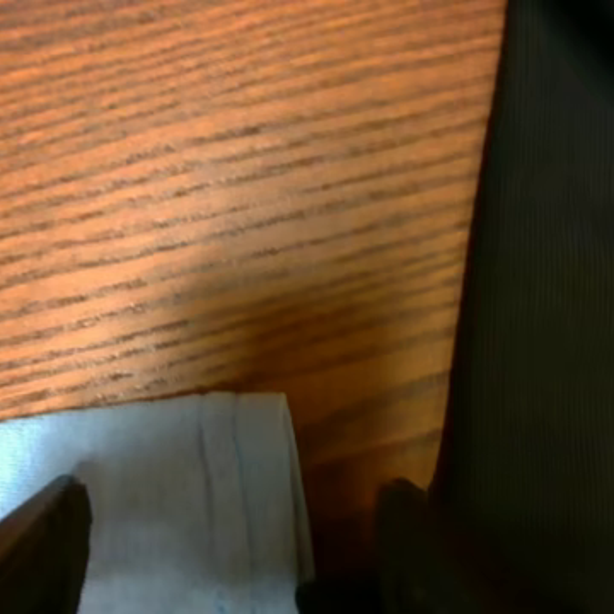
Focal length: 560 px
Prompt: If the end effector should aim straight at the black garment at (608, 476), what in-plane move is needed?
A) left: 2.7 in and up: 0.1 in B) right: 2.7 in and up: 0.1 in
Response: B

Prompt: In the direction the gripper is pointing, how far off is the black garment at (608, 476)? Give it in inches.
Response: 0.2 in.

